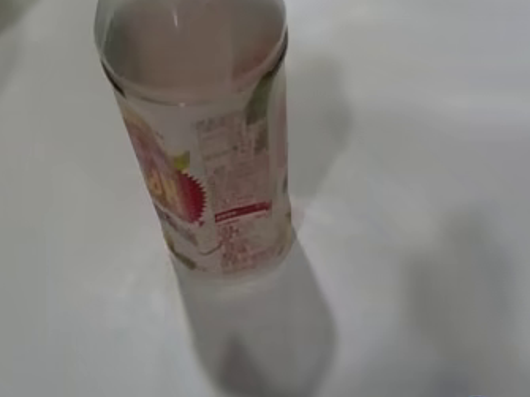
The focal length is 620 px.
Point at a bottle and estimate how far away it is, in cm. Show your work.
Pixel: (192, 41)
Endpoints: (97, 47), (285, 42)
Size in the image = sqrt((285 - 97)**2 + (47 - 42)**2) = 188 px
Physical size ~ 6.4 cm
Depth = focal length * physical size / size in the image = 620 * 6.4 / 188 = 21.1 cm
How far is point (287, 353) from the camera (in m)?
0.310
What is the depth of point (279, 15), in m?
0.212
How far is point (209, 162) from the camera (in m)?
0.240
